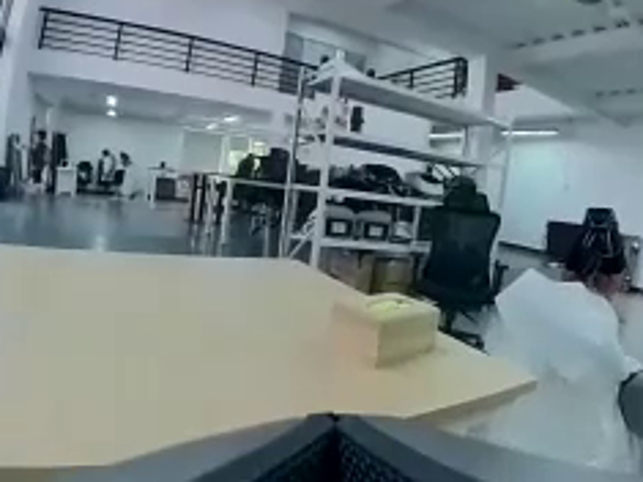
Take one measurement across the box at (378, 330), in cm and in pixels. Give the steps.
Physical span ≈ 17.6 cm
Endpoints: (332, 330), (436, 330)
Span in the image = 436 - 332 = 104 px
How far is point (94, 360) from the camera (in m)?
0.50
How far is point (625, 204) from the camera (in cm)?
478.2
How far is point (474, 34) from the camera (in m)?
3.79
